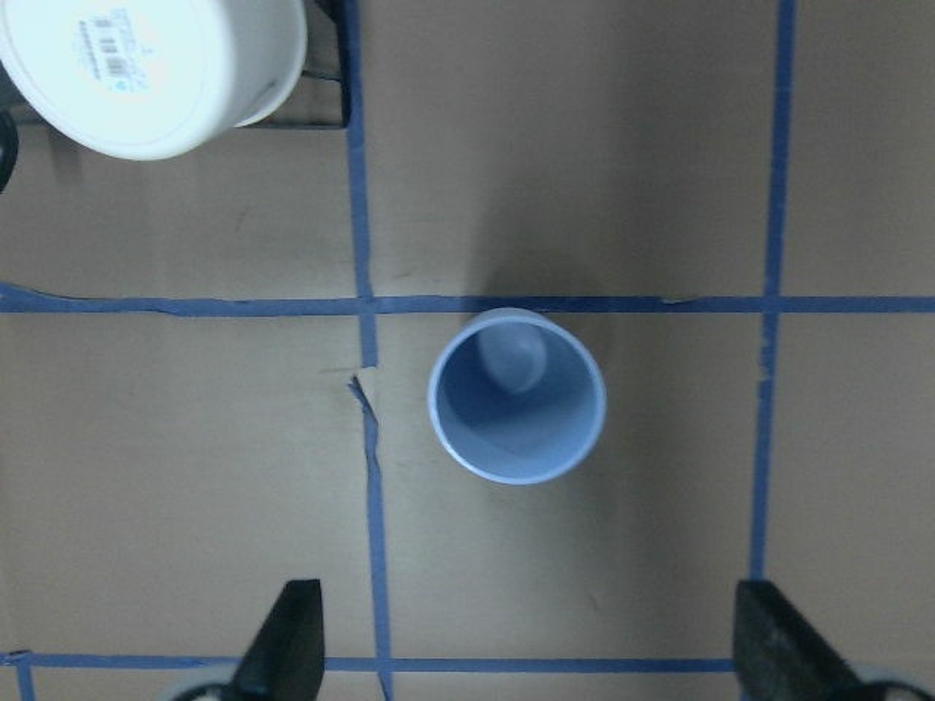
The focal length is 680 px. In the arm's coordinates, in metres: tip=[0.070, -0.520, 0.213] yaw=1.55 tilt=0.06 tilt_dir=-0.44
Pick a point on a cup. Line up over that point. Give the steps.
Cup: at (517, 396)
Going straight down, the gripper lands at: (502, 388)
Gap right in the picture ≈ 0.009 m
Gap up in the picture ≈ -0.005 m
Picture right, in the arm's axes = (cos(yaw), sin(yaw)) = (cos(1.55), sin(1.55)) = (0.021, 1.000)
Picture up, in the arm's axes = (-sin(yaw), cos(yaw)) = (-1.000, 0.021)
Move = gap right × picture right + gap up × picture up = 0.009 × (0.021, 1.000) + (-0.005) × (-1.000, 0.021) = (0.005, 0.009) m
New position = tip + move = (0.070, -0.520) + (0.005, 0.009) = (0.075, -0.511) m
Distance to move = √(0.005² + 0.009²) = 0.010 m
Lined up to begin with (within 0.02 m)? 0.010 < 0.02, so yes
